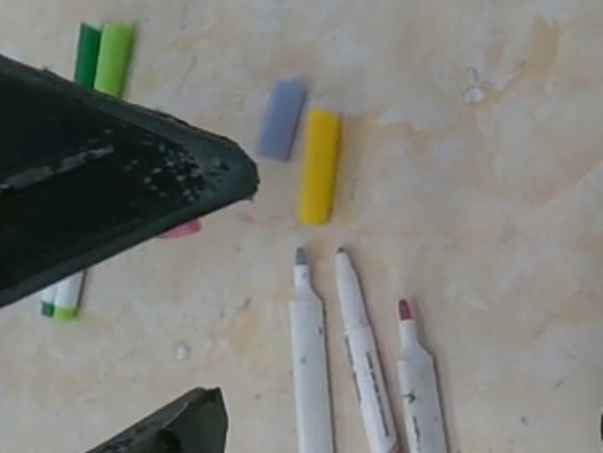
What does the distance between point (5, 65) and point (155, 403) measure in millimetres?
205

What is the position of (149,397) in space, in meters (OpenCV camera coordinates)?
(-0.068, 0.078, 0.364)

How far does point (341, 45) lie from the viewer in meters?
0.307

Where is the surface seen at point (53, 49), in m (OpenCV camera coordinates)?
(-0.123, -0.088, 0.431)

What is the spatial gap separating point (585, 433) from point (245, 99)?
0.193 meters

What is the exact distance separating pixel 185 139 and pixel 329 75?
0.380 feet

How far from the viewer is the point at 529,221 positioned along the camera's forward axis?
0.248m

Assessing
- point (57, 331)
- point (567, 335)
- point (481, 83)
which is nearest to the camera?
point (567, 335)

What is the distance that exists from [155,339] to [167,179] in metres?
0.173

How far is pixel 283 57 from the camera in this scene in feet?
1.070

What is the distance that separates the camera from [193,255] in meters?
0.352

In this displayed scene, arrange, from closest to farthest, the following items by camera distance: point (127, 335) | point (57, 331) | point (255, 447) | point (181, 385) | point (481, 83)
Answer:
point (481, 83) < point (255, 447) < point (181, 385) < point (127, 335) < point (57, 331)

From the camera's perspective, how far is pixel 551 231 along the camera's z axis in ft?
0.796

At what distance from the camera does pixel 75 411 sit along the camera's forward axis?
39.8 cm

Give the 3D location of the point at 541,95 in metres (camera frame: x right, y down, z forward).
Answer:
(0.077, -0.043, 0.249)

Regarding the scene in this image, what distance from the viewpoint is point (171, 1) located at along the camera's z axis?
37.4cm

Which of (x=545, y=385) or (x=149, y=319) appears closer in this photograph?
(x=545, y=385)

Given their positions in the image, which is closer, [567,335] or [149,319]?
[567,335]

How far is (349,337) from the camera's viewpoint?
11.04 inches

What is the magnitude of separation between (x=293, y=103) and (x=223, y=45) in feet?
0.180

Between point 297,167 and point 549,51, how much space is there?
11.0 centimetres

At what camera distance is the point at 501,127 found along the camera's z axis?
10.15 inches

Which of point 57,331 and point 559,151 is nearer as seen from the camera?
point 559,151
